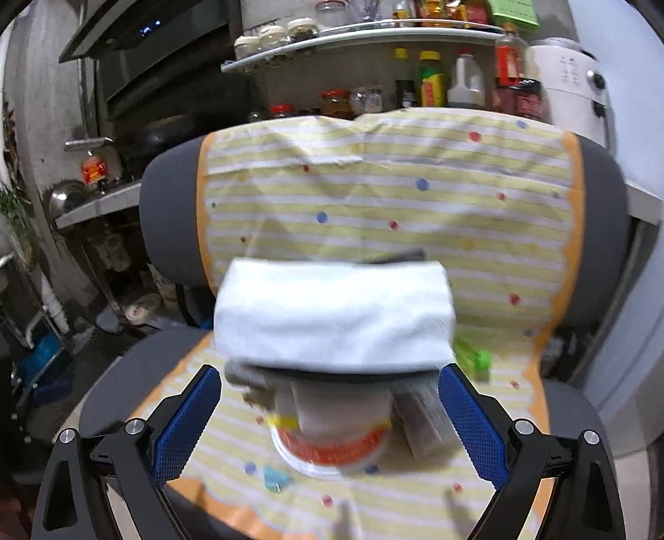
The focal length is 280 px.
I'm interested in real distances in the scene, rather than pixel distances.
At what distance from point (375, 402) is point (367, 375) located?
39 millimetres

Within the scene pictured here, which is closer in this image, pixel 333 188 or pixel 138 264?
pixel 333 188

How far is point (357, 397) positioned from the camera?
0.606 feet

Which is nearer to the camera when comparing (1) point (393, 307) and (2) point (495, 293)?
(1) point (393, 307)

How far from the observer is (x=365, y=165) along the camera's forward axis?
321 mm

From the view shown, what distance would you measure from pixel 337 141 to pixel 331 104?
0.460m

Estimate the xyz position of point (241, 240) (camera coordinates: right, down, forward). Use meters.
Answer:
(-0.145, -0.049, 0.428)

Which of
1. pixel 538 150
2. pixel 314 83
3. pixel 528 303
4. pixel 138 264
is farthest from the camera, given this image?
pixel 138 264

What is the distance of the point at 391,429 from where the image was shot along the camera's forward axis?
0.934ft

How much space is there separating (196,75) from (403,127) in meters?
0.932

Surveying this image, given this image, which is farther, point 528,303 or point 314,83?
point 314,83

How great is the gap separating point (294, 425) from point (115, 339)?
1651mm

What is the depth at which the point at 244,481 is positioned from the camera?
0.235 metres

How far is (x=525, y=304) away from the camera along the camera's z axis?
0.307 m

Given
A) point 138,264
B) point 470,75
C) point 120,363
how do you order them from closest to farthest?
point 120,363, point 470,75, point 138,264

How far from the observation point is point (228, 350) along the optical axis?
16.0 cm

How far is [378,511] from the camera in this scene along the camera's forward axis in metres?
0.198

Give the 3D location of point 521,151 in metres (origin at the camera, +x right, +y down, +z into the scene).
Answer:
(0.231, -0.151, 0.259)

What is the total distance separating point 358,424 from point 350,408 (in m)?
0.017

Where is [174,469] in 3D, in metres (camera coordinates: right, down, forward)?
(-0.049, 0.061, 0.059)

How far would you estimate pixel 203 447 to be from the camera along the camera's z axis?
0.922 ft

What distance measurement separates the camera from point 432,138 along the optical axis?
0.961ft

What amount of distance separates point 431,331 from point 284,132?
340 mm
